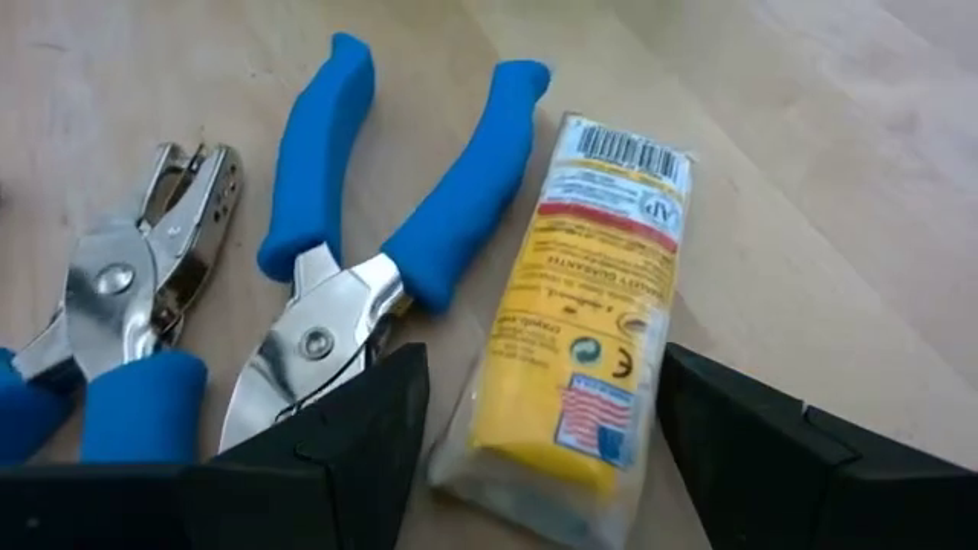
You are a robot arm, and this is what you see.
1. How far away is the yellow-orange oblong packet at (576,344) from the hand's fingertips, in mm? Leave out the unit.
29
